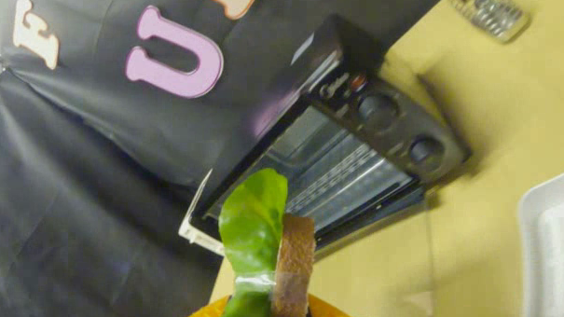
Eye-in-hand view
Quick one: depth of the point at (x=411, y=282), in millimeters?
293 mm, roughly.
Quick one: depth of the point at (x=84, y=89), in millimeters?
921 mm, roughly.
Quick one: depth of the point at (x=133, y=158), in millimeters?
1075 mm, roughly.
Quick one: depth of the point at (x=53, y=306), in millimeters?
700 mm, roughly.
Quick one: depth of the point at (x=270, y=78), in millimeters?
784 mm, roughly.
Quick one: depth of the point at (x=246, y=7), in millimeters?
640 mm, roughly.
